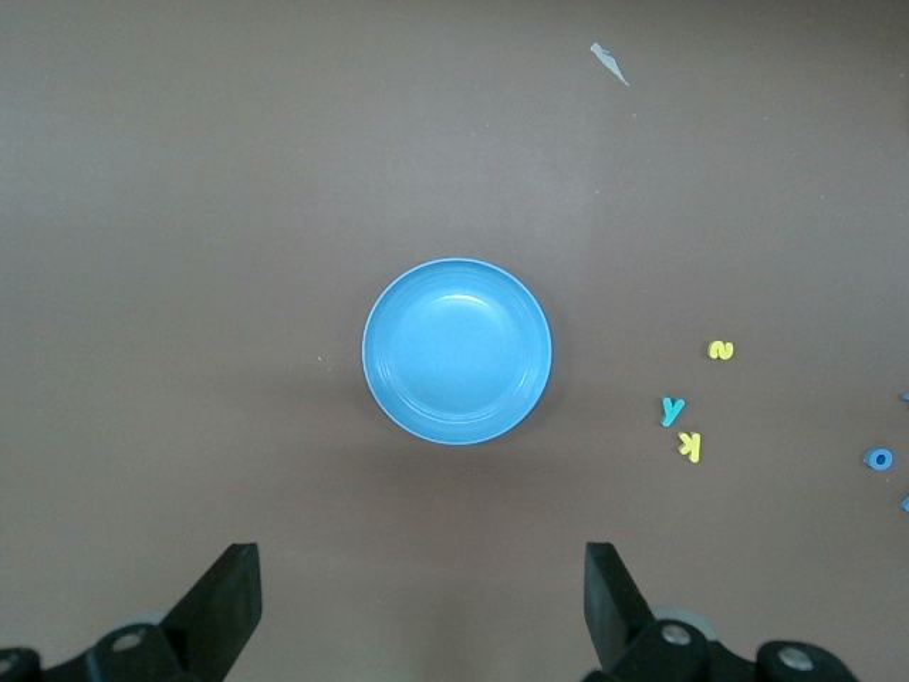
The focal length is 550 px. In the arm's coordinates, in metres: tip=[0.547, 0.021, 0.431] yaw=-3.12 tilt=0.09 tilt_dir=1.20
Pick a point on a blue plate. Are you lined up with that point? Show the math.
Blue plate: pixel (456, 353)
Where the gripper would land: (463, 336)
Gap right in the picture ≈ -0.007 m
Gap up in the picture ≈ -0.018 m
Picture right, in the arm's axes = (cos(yaw), sin(yaw)) = (cos(-3.12), sin(-3.12)) = (-1.000, -0.022)
Picture up, in the arm's axes = (-sin(yaw), cos(yaw)) = (0.022, -1.000)
Move = gap right · picture right + gap up · picture up = -0.007 · (-1.000, -0.022) + (-0.018) · (0.022, -1.000) = (0.007, 0.018) m
Target = tip + move = (0.547, 0.021) + (0.007, 0.018) = (0.554, 0.039) m
Length of the move = √(0.007² + 0.018²) = 0.019 m
Lined up (within 0.02 m)? 0.019 < 0.02, so yes
